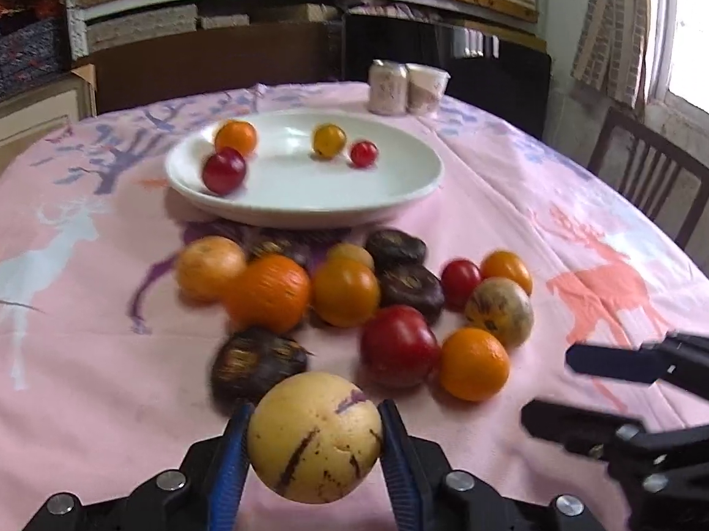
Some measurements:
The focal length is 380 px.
(1) Please work out how wide the pale yellow pepino melon at pixel (315,438) is.
Solution: Approximately 3.7 cm.
(2) Check which of the white plate at pixel (381,203) and the pale yellow pepino melon at pixel (315,438) is farther from the camera.
Solution: The white plate.
(3) How far from the camera would you say the pink deer-print tabletop at pixel (14,435) is?
Solution: Approximately 14.3 cm.
